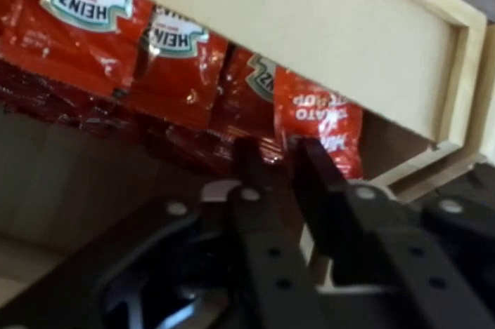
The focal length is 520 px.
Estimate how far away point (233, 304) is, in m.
0.10
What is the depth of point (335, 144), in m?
0.17
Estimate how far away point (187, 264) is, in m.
0.12
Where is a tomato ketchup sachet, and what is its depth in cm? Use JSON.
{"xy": [184, 50], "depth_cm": 15.2}
